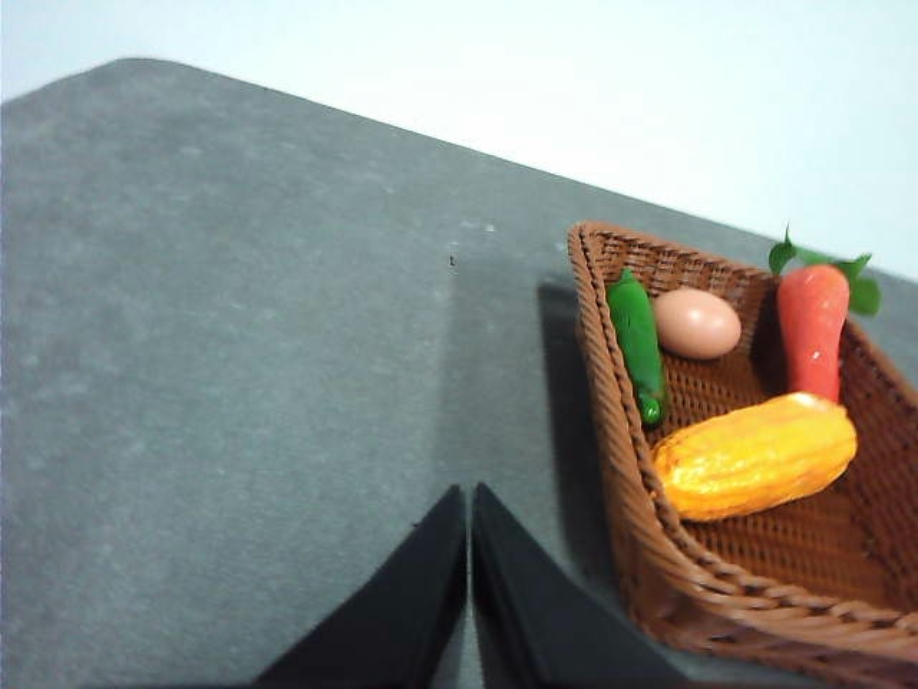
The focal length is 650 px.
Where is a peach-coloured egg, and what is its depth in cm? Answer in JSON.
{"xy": [696, 325], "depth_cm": 40.9}
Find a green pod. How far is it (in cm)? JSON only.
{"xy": [636, 342], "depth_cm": 37.0}
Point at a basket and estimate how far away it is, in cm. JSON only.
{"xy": [620, 431], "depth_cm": 25.3}
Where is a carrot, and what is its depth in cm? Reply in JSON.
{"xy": [812, 330], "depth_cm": 39.8}
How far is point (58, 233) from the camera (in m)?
0.368
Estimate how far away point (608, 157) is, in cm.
72.8
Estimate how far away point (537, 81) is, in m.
0.685
